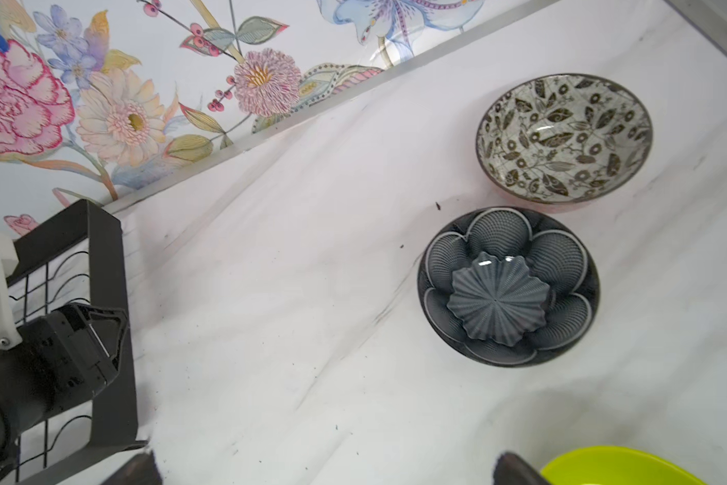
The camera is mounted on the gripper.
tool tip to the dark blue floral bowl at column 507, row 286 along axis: 0.189 m
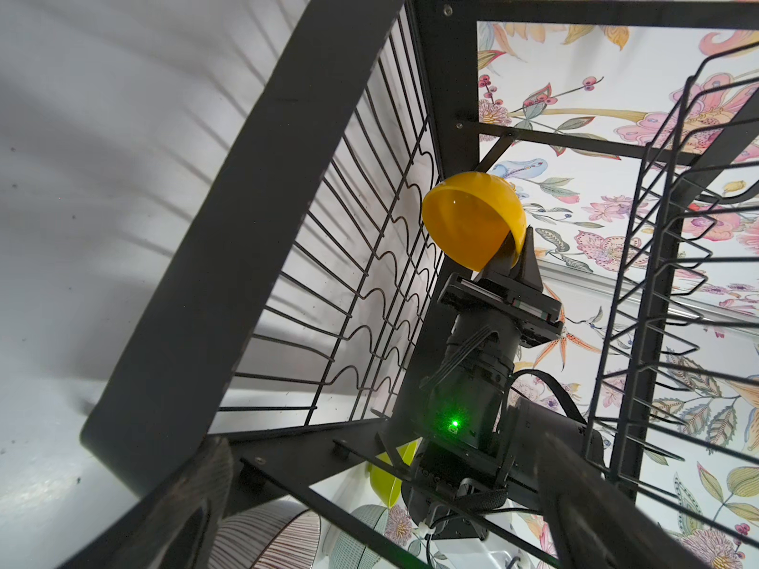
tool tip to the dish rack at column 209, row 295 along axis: 0.033 m
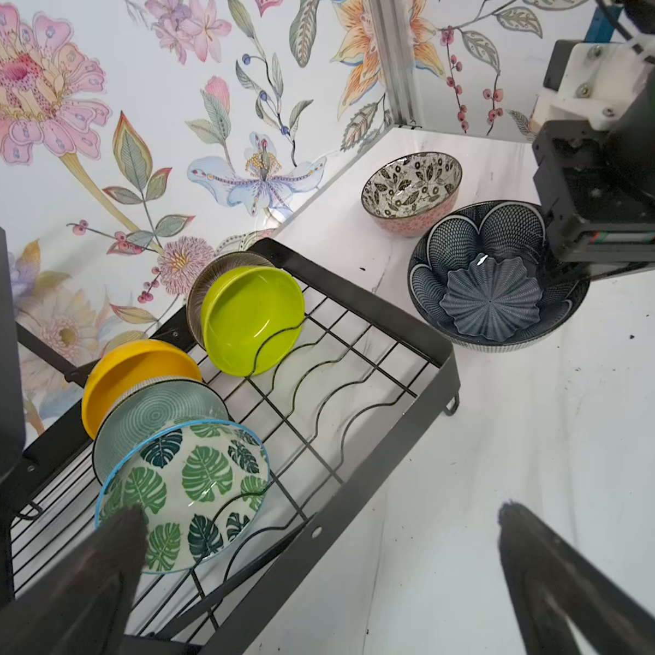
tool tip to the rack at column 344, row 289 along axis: 0.279 m
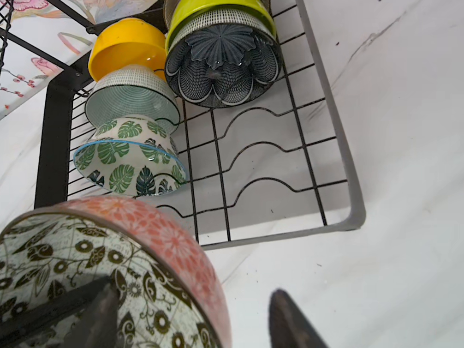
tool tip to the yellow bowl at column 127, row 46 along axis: 0.300 m
